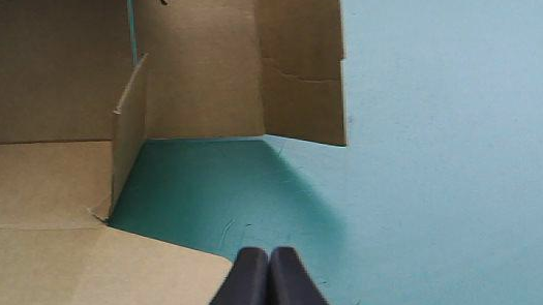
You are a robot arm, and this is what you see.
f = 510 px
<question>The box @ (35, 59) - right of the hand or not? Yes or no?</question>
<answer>no</answer>
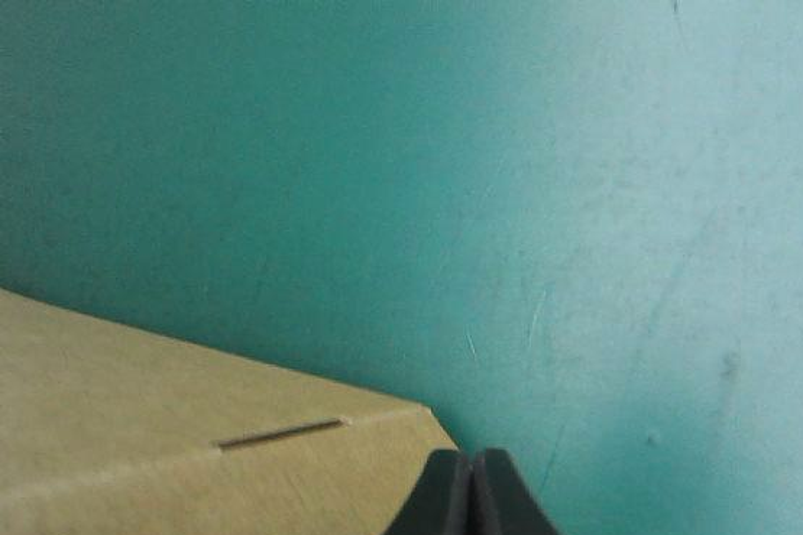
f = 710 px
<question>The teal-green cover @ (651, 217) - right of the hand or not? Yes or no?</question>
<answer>yes</answer>
